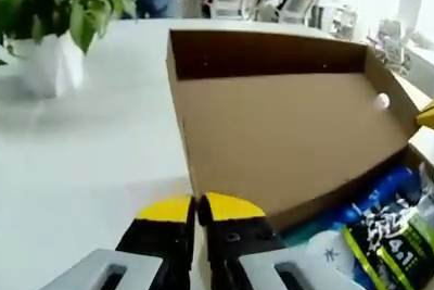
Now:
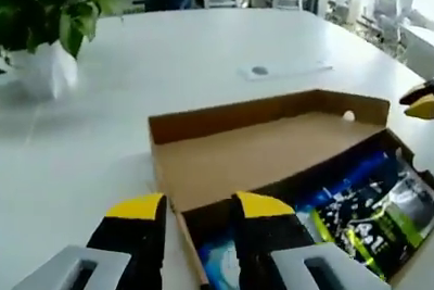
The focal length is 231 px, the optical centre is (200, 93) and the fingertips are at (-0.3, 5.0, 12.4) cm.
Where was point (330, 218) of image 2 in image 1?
[362, 236]
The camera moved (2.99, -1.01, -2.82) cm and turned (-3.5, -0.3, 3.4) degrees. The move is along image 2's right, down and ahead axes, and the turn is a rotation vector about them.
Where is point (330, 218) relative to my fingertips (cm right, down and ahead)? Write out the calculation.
Match in image 1: (362, 236)
Lens distortion: too large to triangulate
Depth by eye ~ 18.2 cm
Right of the camera ~ 13.2 cm
Down from the camera ~ 12.7 cm
From the fingertips = (right, down, depth) - fingertips = (13.2, 12.7, 18.2) - (-0.3, 5.0, 12.4) = (13.5, 7.7, 5.8) cm
Would closing now pinch that exact spot? no
